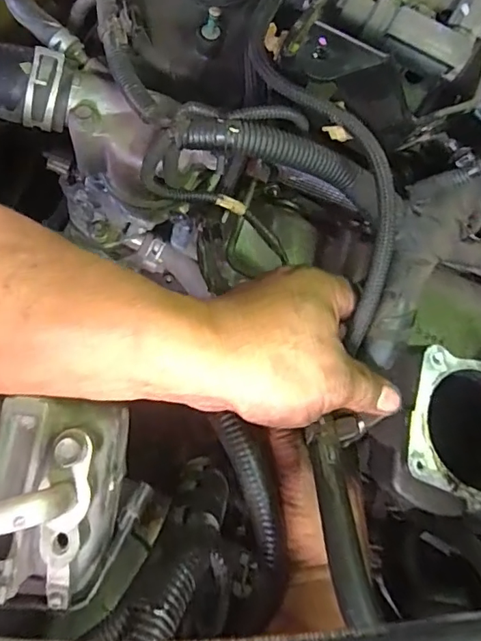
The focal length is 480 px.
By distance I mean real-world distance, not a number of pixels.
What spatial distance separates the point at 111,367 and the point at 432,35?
0.863 ft

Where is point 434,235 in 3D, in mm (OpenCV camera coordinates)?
(115, -54, 297)

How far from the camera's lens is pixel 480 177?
289mm

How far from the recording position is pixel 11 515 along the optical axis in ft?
0.685

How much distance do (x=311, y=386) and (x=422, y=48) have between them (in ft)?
0.673

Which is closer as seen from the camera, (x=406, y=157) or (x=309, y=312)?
(x=309, y=312)

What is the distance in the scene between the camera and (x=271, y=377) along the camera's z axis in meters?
0.244

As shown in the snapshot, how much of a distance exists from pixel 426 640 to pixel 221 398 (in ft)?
0.428

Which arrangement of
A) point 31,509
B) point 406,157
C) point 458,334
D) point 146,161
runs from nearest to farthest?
point 31,509 → point 146,161 → point 406,157 → point 458,334

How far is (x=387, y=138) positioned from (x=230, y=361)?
162mm

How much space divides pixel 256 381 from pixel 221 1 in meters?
0.272

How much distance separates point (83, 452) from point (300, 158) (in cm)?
19.3

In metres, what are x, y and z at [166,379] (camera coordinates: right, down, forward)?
(-0.036, 0.025, 0.239)

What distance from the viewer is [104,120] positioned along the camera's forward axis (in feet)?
0.919

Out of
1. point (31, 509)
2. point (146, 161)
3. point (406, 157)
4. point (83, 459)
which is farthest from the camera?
point (406, 157)

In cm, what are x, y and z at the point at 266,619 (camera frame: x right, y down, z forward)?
(1.2, 16.1, 33.1)

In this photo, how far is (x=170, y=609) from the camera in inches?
10.72

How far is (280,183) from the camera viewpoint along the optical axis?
39.2 cm

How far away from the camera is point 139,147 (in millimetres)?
283

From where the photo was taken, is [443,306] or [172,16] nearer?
[172,16]

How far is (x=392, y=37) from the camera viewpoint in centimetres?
27.2

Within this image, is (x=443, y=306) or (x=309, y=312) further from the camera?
(x=443, y=306)

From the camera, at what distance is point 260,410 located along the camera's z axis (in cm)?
25.1
